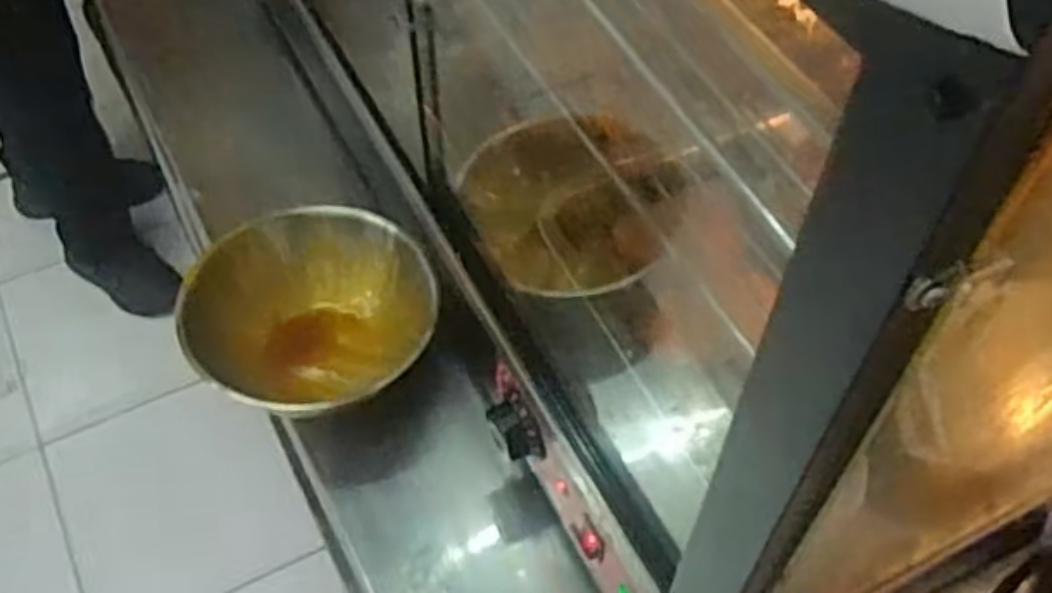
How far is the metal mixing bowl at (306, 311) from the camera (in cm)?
79.0
